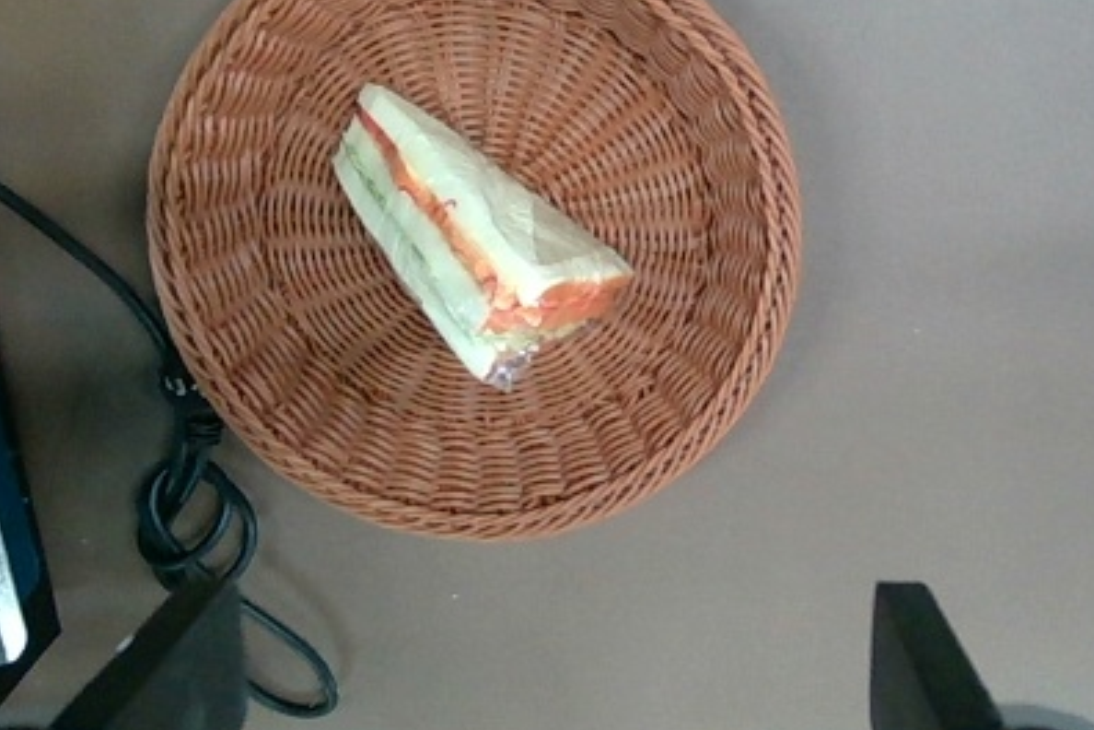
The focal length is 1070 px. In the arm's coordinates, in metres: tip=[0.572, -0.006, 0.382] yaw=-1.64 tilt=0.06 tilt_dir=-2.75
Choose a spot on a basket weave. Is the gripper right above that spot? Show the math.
Basket weave: at (523, 26)
Spot straight below the gripper: (597, 202)
Error right in the image ≈ -0.032 m
Error up in the image ≈ 0.084 m
Image right, in the arm's axes = (cos(yaw), sin(yaw)) = (cos(-1.64), sin(-1.64)) = (-0.069, -0.998)
Image up, in the arm's axes = (-sin(yaw), cos(yaw)) = (0.998, -0.069)
Move = error right × image right + error up × image up = -0.032 × (-0.069, -0.998) + 0.084 × (0.998, -0.069) = (0.086, 0.026) m
New position = tip + move = (0.572, -0.006) + (0.086, 0.026) = (0.658, 0.020) m
Length of the move = √(0.086² + 0.026²) = 0.090 m
Lined up (within 0.02 m)? 0.090 ≥ 0.02, so no
